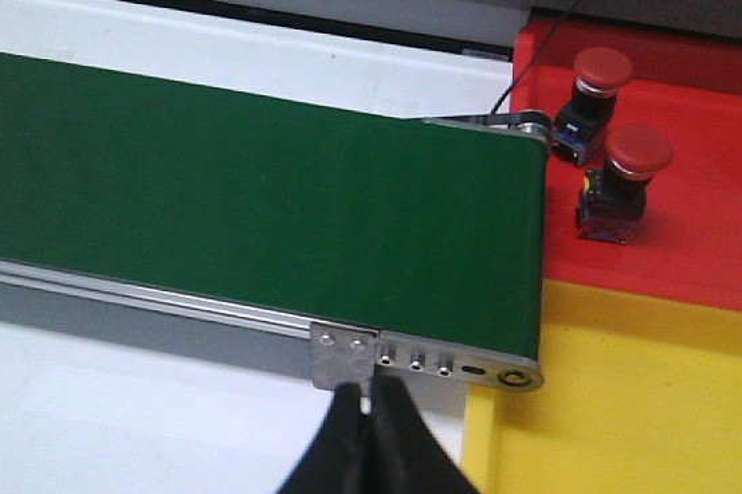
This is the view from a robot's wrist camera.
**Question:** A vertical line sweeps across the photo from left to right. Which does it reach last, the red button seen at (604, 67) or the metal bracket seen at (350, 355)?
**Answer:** The red button

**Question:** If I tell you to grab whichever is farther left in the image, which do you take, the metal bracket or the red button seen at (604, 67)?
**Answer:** The metal bracket

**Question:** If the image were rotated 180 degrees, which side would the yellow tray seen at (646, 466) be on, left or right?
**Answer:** Left

